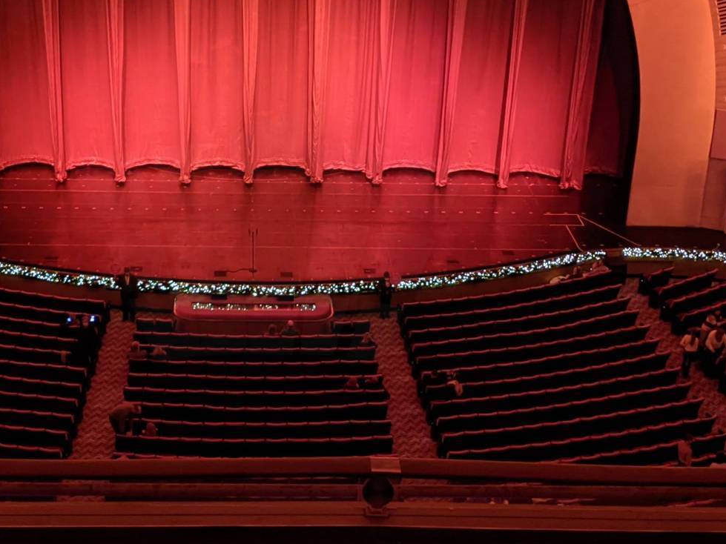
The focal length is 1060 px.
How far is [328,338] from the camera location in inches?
526

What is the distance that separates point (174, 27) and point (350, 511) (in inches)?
651

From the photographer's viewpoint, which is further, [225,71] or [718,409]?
[225,71]

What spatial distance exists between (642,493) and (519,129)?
54.9 ft

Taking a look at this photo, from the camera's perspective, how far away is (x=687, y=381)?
12.2 m

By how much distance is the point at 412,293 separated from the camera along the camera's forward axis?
14.6 m

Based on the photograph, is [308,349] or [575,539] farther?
[308,349]

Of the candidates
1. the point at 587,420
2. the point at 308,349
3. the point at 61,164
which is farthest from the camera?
the point at 61,164

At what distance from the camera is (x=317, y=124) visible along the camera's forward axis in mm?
19585

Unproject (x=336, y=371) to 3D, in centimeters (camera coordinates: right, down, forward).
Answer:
(-32, 112, 1202)

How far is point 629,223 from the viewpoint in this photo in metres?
18.4

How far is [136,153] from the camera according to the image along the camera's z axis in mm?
19682

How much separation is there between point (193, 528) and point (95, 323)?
929 centimetres

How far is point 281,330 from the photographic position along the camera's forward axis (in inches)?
536

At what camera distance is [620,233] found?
18237mm

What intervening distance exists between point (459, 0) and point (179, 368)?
10203 mm

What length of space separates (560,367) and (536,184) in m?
8.42

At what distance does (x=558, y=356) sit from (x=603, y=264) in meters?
3.25

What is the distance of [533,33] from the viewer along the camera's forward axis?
19.7 metres

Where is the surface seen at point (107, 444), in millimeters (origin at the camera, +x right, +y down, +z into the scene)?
(-2557, 1717, 10490)

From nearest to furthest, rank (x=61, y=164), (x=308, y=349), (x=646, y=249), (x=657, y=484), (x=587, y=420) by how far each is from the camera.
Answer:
(x=657, y=484), (x=587, y=420), (x=308, y=349), (x=646, y=249), (x=61, y=164)

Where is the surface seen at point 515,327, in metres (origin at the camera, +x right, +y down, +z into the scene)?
(1.91, 0.70, 13.72)

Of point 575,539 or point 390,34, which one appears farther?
point 390,34
